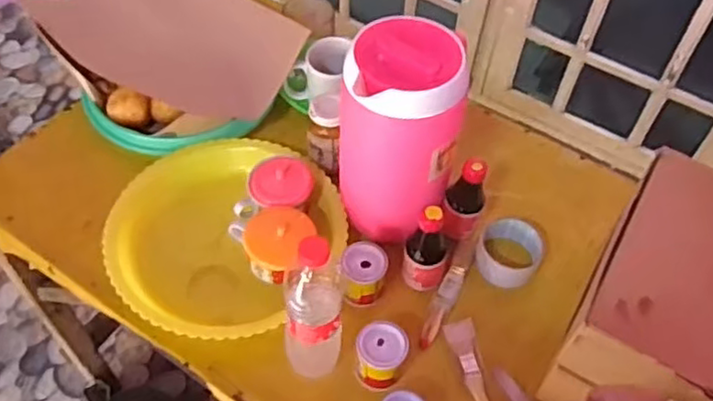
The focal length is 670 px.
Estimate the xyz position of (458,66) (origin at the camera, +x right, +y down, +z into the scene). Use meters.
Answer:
(0.111, -0.146, 0.735)

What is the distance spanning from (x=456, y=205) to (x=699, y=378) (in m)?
0.36

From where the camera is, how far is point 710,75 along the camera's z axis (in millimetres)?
2175

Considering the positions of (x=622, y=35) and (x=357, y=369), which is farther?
(x=622, y=35)

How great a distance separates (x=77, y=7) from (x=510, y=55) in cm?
107.2

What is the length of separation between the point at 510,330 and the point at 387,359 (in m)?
0.20

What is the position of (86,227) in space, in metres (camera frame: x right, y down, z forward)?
(-0.363, 0.036, 0.914)

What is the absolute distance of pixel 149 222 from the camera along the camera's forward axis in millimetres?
894

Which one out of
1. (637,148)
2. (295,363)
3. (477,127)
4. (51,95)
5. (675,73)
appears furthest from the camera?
(51,95)

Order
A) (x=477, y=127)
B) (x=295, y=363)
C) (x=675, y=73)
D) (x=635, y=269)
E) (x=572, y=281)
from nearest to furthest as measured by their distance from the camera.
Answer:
(x=635, y=269) < (x=295, y=363) < (x=572, y=281) < (x=477, y=127) < (x=675, y=73)

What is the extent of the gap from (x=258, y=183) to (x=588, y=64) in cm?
104.9

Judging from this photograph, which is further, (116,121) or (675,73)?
(675,73)

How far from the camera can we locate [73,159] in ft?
3.07

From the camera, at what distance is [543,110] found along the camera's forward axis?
1783 millimetres

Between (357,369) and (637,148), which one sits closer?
(357,369)

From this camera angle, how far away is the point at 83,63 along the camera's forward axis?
39.98 inches

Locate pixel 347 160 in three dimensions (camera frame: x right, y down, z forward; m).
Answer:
(-0.012, -0.051, 0.856)

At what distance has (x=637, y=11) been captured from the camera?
6.973 feet

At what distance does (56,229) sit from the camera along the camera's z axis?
887 mm

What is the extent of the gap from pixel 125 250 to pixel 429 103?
42.4 cm

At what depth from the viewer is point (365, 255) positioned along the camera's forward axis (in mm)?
835

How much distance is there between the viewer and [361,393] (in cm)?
78.0

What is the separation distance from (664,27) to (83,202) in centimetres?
186.6
